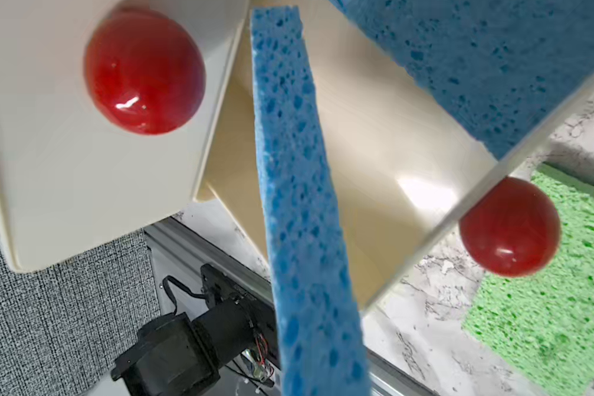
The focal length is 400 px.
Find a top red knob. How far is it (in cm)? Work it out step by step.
Location: (145, 71)
Endpoints: (118, 126), (171, 19)
Size in the image = sqrt((171 - 118)**2 + (126 - 19)**2) = 119 px
True size ~ 2.9 cm
Distance from the camera = focal length * true size / size in the image = 400 * 2.9 / 119 = 9.7 cm
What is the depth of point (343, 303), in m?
0.085
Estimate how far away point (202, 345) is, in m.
0.454
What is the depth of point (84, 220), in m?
0.151
